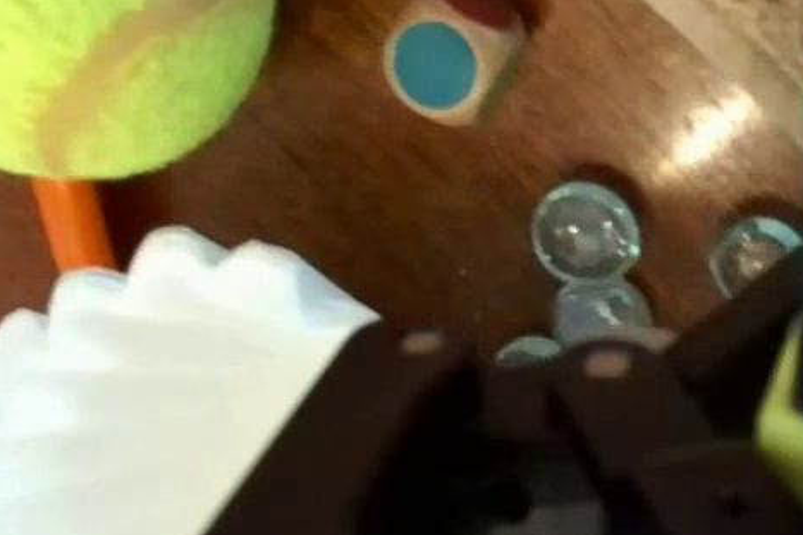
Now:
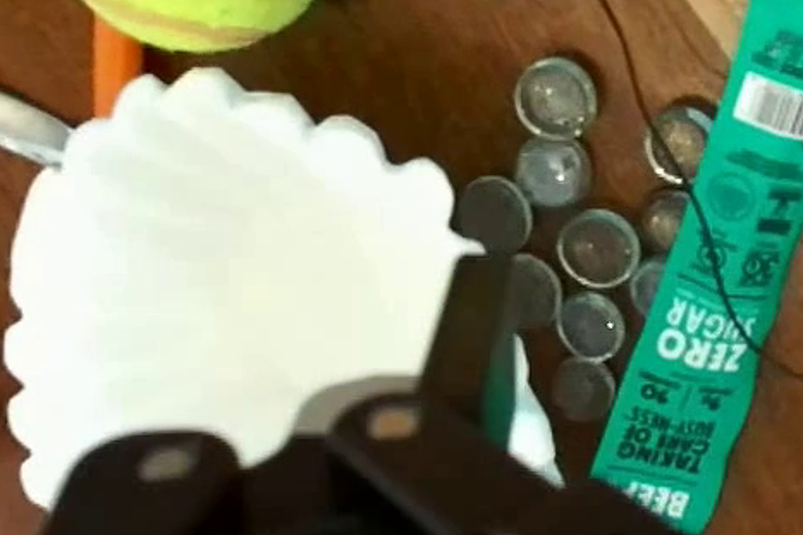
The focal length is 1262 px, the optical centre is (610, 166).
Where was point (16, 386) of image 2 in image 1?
out of view
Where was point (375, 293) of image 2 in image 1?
hidden
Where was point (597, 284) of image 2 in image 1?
hidden
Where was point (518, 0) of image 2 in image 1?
[510, 115]
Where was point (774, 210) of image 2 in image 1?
out of view
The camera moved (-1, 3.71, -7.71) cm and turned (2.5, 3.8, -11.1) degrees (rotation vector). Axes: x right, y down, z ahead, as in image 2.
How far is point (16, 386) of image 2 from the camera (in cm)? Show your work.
Match in image 1: out of view, so can't triangulate
Depth by eye ≈ 39.1 cm
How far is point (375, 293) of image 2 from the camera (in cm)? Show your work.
Match in image 1: hidden, so can't triangulate
Depth by eye ≈ 33.4 cm
